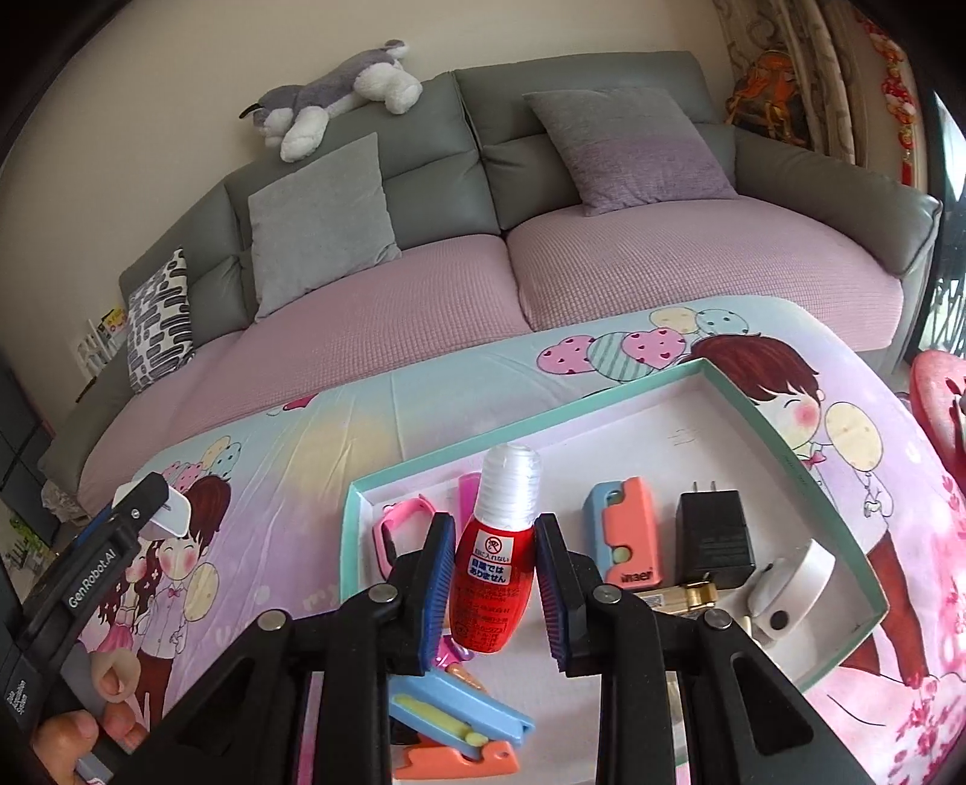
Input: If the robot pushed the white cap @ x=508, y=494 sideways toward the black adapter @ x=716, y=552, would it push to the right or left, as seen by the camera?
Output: right
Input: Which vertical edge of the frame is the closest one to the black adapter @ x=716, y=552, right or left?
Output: right
